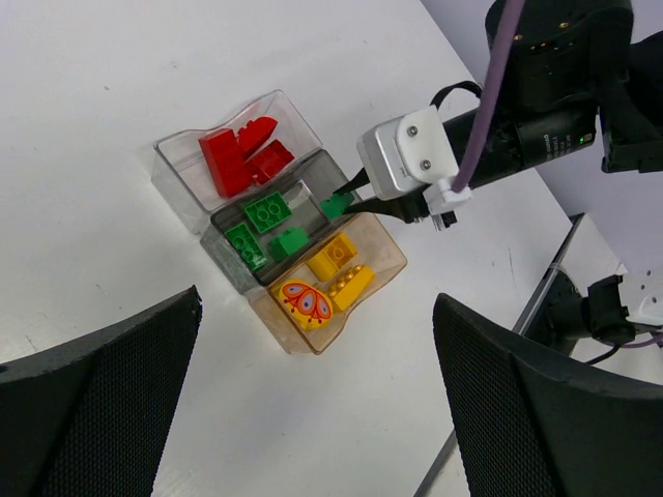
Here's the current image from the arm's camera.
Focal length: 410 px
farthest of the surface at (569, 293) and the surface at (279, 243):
the surface at (569, 293)
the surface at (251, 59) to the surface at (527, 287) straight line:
0.549 m
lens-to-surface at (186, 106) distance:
0.451 m
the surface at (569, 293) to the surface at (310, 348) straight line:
0.547 m
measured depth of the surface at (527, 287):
0.670 m
